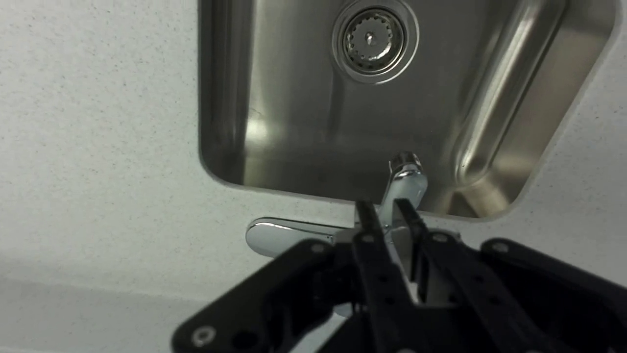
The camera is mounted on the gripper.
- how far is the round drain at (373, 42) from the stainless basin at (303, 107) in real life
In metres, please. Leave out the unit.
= 0.133
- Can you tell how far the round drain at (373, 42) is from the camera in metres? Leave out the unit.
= 0.496
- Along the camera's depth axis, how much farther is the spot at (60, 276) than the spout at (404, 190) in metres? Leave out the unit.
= 0.252
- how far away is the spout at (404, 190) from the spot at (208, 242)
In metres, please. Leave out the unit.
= 0.306
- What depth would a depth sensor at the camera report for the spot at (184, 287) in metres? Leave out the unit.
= 0.505
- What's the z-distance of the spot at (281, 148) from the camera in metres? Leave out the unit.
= 0.550
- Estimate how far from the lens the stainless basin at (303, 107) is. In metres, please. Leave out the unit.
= 0.533
